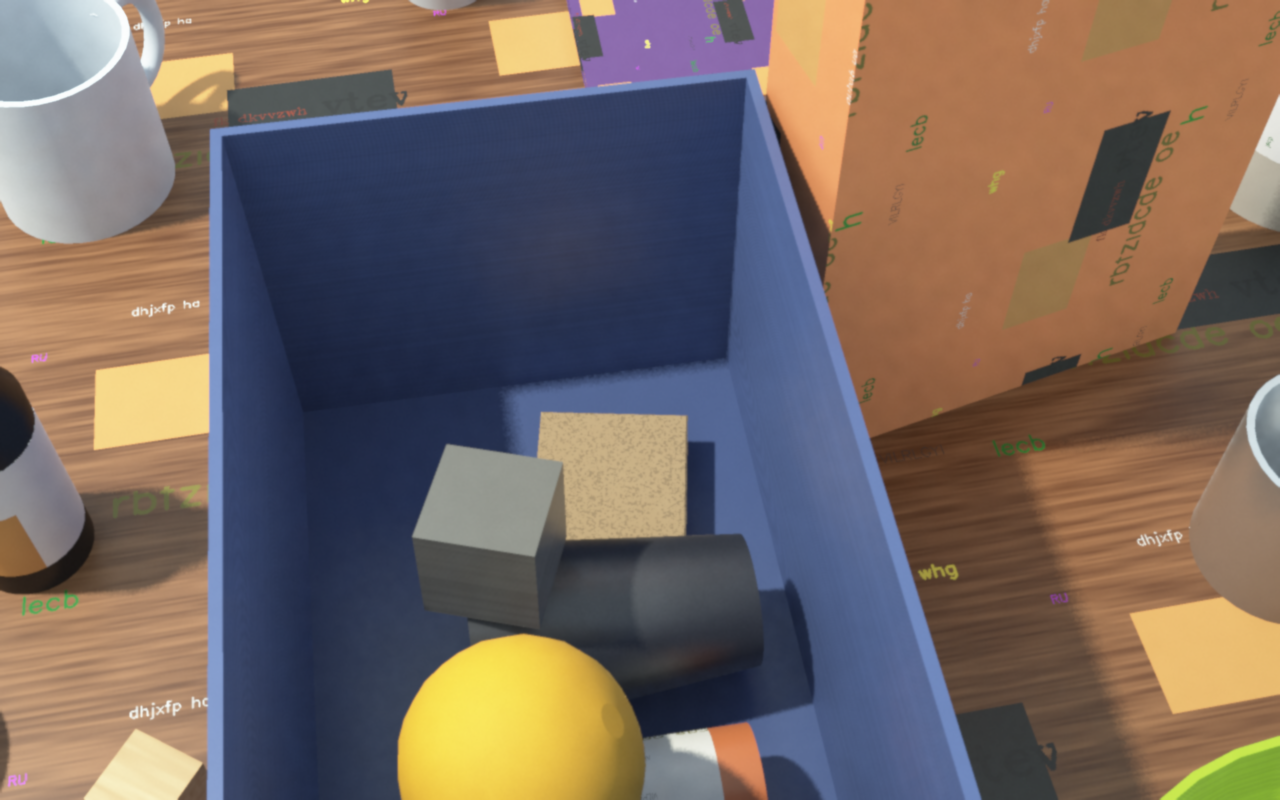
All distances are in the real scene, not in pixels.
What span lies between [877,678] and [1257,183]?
0.390 m

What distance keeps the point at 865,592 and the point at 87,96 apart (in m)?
0.426

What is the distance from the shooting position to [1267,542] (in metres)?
0.595

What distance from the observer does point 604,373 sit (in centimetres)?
70.0

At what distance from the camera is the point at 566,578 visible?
55.8cm

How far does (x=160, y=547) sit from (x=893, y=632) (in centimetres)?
33.6

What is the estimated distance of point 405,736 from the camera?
0.455m

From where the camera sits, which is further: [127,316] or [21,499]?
[127,316]

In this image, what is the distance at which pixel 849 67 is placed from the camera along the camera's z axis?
498mm

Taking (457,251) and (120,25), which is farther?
(120,25)

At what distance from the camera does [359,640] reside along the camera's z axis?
24.37 inches

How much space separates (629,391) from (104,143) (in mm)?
270

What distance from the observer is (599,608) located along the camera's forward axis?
1.816 ft

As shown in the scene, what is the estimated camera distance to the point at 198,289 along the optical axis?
0.734 m

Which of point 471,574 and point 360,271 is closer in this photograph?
point 471,574

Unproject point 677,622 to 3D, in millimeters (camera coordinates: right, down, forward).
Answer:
(14, 80, 558)

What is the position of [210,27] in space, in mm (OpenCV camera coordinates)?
(-236, -204, 847)
